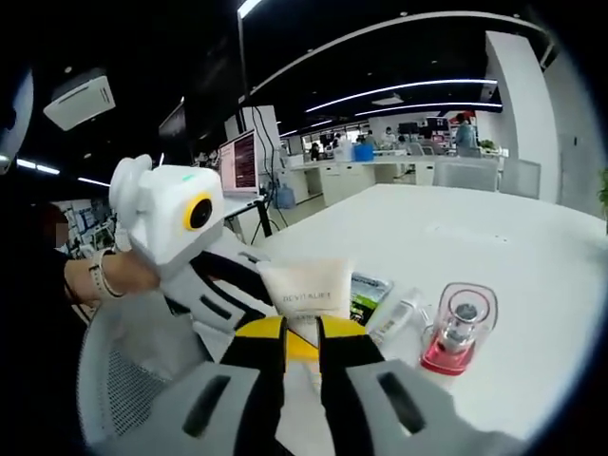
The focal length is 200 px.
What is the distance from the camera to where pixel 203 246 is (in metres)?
0.146

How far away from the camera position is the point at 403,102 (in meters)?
4.431

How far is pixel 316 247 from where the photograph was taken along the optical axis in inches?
21.35

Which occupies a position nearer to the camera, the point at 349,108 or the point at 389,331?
the point at 389,331

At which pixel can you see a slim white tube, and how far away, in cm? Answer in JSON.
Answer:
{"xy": [399, 313], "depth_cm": 24.0}

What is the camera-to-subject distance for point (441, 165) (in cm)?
99.2

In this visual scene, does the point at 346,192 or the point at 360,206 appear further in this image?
the point at 346,192

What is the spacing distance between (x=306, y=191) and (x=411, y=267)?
378.0cm

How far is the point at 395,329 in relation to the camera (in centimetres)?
22.3

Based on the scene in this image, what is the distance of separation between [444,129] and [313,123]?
3.501m

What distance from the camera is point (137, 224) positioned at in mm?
102

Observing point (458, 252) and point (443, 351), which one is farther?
point (458, 252)

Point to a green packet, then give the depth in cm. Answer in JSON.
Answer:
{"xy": [367, 294], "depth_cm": 32.5}

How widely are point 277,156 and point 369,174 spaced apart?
2.077 m

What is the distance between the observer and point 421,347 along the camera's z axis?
19.6 cm

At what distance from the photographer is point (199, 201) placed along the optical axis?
0.114m

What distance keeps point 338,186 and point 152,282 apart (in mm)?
3040

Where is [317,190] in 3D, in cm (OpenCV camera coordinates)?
(33.5, -79.0, 418.9)

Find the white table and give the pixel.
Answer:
[533,256]

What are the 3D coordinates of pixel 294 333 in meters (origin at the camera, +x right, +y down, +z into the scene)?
(-0.006, 0.078, 0.133)
